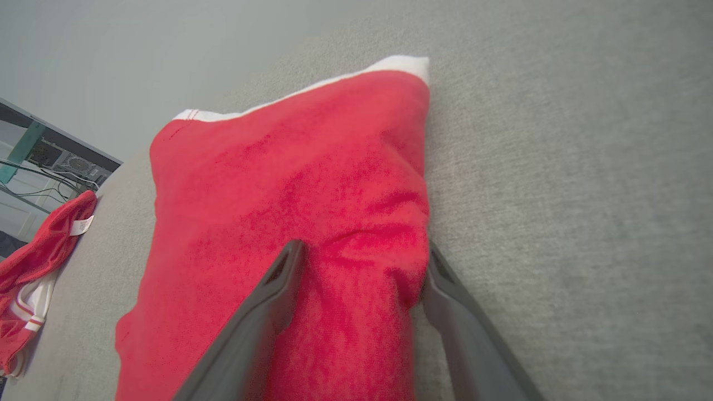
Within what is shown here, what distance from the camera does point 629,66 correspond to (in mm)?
89

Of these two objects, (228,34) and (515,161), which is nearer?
(515,161)

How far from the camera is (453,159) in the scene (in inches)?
4.34

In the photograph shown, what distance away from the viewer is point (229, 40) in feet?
1.794

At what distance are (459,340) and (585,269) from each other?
41 millimetres

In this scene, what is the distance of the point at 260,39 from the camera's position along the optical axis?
0.542 metres

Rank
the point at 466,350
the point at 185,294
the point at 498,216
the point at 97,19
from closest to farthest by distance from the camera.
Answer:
the point at 466,350
the point at 498,216
the point at 185,294
the point at 97,19

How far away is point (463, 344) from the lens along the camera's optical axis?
6.5 cm

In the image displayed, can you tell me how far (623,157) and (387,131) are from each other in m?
0.072

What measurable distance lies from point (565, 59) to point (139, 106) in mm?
910

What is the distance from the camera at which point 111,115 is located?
0.728 meters

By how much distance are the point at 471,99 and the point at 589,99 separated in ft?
0.139

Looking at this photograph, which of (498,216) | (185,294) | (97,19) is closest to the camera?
(498,216)

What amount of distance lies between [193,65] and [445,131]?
0.694 metres

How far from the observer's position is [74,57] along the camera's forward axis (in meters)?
0.579

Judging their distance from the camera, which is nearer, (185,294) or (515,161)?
(515,161)

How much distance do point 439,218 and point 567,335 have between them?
51 millimetres

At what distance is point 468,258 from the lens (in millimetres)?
91

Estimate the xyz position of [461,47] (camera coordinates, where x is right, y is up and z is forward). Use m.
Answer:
(0.055, 0.091, 0.140)

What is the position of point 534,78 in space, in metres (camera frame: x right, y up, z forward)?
(0.071, 0.057, 0.107)

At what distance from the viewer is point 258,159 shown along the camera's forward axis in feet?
0.382

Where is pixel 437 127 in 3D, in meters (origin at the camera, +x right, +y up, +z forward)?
(0.036, 0.043, 0.122)

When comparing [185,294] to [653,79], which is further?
[185,294]
